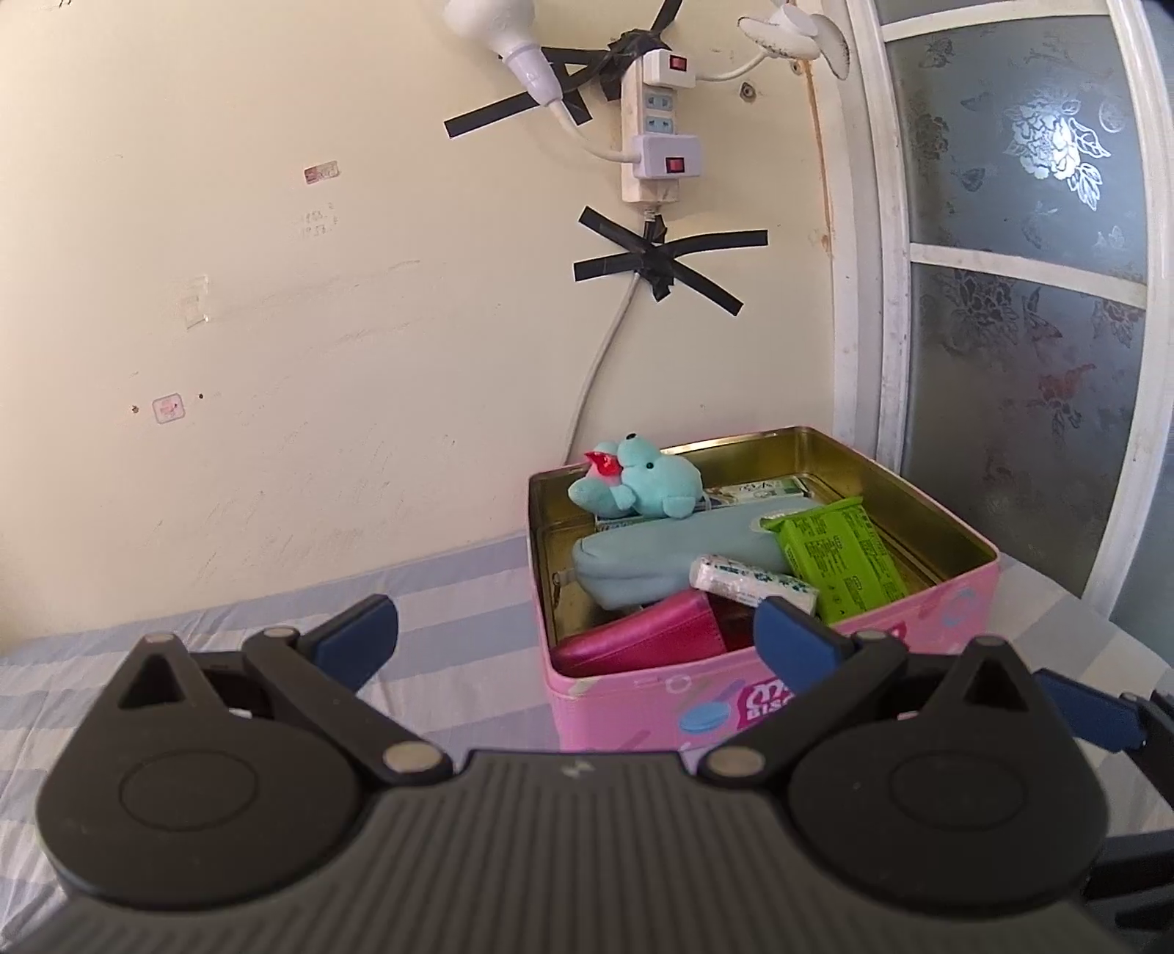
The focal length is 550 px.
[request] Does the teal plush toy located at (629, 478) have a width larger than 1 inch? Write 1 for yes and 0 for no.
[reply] 1
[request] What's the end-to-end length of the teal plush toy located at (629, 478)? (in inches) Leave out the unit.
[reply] 3.9
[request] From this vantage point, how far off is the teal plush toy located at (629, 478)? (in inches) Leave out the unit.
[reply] 18.5
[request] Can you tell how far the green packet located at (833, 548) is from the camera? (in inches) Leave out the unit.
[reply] 13.7
